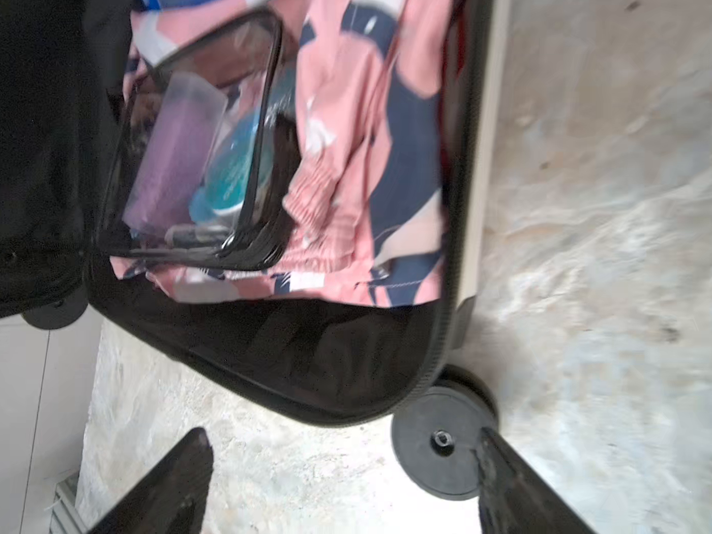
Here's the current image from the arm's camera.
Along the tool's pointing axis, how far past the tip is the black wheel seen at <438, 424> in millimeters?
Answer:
~70 mm
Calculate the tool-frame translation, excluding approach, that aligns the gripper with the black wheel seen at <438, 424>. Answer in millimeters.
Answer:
61 mm right and 83 mm down
